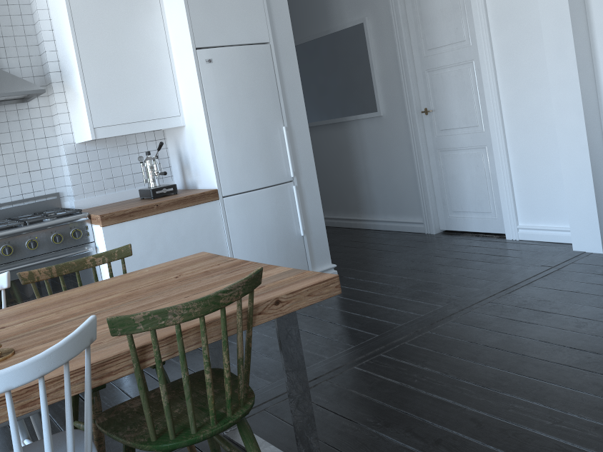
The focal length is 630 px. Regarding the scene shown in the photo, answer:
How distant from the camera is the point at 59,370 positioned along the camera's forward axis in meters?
1.62

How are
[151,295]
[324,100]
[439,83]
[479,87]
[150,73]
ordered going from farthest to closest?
1. [324,100]
2. [439,83]
3. [479,87]
4. [150,73]
5. [151,295]

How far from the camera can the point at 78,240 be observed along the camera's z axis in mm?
3876

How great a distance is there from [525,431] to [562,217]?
108 inches

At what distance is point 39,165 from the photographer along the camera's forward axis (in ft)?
14.3

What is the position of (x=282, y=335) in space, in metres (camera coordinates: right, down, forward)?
(-0.06, 0.36, 2.13)

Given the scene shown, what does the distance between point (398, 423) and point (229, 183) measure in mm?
2145

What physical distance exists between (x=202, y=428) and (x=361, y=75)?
480cm

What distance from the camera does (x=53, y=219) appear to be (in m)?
3.95

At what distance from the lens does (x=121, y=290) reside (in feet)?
7.93

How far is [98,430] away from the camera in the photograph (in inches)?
92.7

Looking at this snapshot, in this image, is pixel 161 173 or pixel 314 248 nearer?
pixel 161 173

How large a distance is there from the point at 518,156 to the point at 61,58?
135 inches

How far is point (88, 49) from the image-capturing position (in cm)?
397

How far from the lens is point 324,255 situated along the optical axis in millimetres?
4777

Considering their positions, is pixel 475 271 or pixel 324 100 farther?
pixel 324 100

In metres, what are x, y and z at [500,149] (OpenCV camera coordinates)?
(1.59, -0.61, 4.94)

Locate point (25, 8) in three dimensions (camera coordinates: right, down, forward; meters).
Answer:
(-1.89, -1.49, 4.22)

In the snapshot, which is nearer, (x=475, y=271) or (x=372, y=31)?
(x=475, y=271)

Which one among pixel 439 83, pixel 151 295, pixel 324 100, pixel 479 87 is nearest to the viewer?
pixel 151 295

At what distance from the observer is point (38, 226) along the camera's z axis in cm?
373

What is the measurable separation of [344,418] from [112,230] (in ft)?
6.18

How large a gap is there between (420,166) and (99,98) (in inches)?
116
